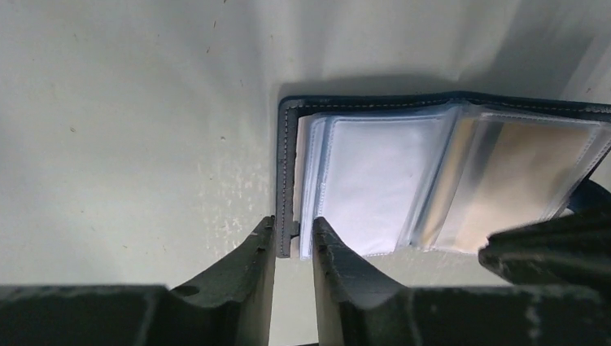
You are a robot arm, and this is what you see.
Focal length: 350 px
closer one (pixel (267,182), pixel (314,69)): pixel (314,69)
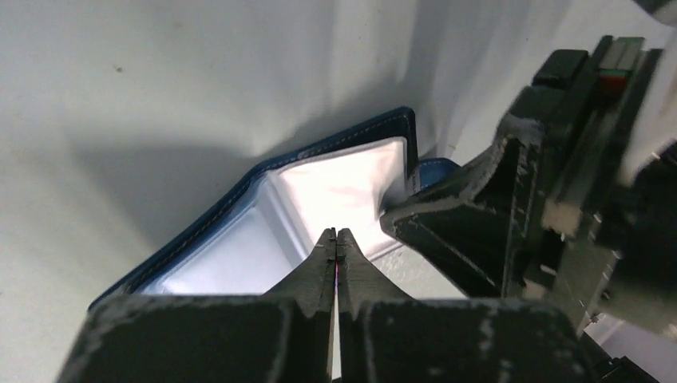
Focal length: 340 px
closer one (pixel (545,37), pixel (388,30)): pixel (388,30)
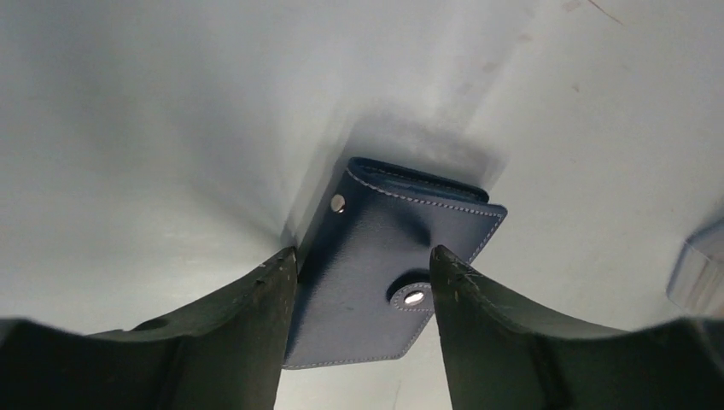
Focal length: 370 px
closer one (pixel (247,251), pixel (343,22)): pixel (343,22)
